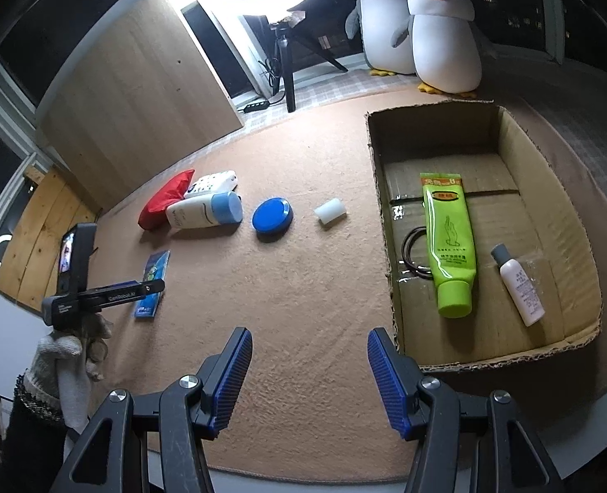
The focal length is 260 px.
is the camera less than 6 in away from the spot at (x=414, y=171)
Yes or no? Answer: No
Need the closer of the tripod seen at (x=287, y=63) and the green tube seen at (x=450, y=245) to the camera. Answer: green tube
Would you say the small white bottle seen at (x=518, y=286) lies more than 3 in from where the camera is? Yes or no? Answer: Yes
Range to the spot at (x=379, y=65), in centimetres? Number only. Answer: 40.2
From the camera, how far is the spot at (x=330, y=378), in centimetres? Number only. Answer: 18.9
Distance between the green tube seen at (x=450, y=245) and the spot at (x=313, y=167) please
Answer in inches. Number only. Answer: 8.1
